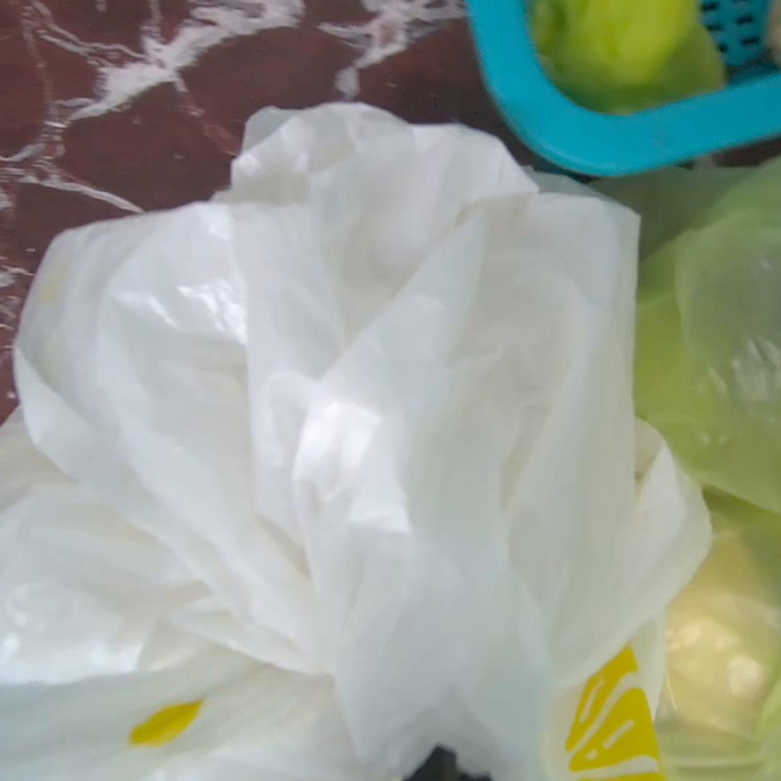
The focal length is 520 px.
1. image from the wrist: is it up or down to get on the teal basket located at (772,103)
Return JSON.
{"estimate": "up"}
2. How far forward along the gripper's pointing direction does the teal basket sit relative to the gripper's fingertips? Answer in cm. Return JSON.
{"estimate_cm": 9.6}
3. How far across, left or right, is the teal basket from the jaws? Answer in cm. Return JSON. Count left as positive.
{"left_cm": -8.3}
